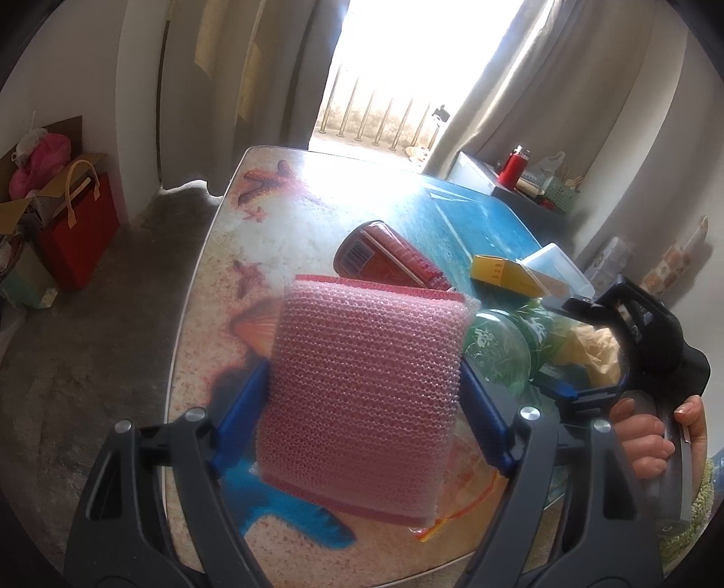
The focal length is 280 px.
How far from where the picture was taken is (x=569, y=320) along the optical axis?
8.74 inches

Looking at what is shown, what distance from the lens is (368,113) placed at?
1.939 m

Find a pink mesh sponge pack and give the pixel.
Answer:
[367,388]

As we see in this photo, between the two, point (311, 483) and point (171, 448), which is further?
point (311, 483)

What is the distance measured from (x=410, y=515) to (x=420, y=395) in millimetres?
51

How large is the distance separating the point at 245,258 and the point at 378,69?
2.155m

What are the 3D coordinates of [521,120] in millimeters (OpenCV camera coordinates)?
(757, -804, 993)

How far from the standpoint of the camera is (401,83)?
1732 millimetres

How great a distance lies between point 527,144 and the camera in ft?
3.561

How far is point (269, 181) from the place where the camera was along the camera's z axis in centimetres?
36.4

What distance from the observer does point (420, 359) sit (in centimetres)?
9.7

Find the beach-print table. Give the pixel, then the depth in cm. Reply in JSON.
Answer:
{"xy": [272, 216], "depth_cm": 31.0}

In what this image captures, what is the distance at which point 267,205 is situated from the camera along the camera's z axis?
323 millimetres

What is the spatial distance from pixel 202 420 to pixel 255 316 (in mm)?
159

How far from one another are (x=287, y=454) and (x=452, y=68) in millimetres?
2421

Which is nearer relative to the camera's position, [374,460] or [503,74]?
[374,460]

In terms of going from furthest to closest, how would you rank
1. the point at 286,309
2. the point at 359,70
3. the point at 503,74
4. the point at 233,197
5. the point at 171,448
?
1. the point at 359,70
2. the point at 503,74
3. the point at 233,197
4. the point at 286,309
5. the point at 171,448

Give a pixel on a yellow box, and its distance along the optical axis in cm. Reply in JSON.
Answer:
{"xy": [502, 274], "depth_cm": 27.4}

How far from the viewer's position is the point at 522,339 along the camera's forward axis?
15.6 centimetres

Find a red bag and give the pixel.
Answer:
[77,231]

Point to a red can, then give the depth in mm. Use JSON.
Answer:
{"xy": [390, 267], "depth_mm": 223}

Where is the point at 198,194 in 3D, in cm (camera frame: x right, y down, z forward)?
(-76.2, -43.0, 106.4)
